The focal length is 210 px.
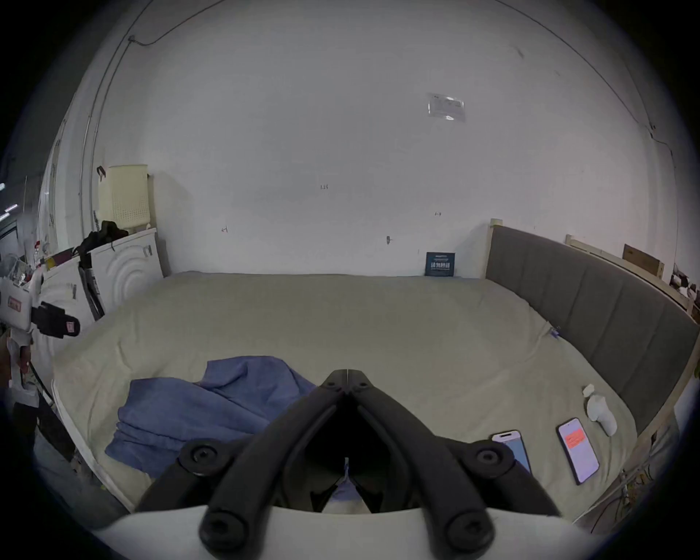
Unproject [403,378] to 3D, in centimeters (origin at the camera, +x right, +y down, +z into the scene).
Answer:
(12.0, 22.2, 42.8)

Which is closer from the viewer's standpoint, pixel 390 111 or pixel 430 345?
pixel 430 345

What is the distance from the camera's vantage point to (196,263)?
1201mm

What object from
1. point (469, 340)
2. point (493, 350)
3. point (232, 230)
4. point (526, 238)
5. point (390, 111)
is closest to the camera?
point (493, 350)

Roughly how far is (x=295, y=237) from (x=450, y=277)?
888 mm

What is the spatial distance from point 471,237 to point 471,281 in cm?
27.7

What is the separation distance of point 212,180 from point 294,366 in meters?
1.217

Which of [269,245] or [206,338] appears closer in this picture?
[206,338]

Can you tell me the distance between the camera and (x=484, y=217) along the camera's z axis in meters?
1.009

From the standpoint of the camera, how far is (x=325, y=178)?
3.263ft

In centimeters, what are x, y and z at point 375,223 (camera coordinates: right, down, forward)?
(13.5, -30.1, 106.8)

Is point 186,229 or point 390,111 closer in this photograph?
point 390,111

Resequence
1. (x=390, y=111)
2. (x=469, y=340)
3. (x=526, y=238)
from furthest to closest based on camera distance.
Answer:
1. (x=390, y=111)
2. (x=526, y=238)
3. (x=469, y=340)

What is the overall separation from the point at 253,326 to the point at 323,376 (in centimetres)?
31.8

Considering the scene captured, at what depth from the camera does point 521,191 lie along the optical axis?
0.922 m

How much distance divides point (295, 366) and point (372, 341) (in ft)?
0.733

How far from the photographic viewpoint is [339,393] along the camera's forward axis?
8.2 centimetres

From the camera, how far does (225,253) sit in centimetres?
116.5

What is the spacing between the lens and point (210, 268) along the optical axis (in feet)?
3.958

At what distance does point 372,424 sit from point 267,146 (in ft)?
4.146

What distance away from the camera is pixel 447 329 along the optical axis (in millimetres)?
597

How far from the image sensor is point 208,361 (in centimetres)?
43.7

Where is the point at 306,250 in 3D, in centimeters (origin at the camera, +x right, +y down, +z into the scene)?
(-24.5, -16.7, 113.6)
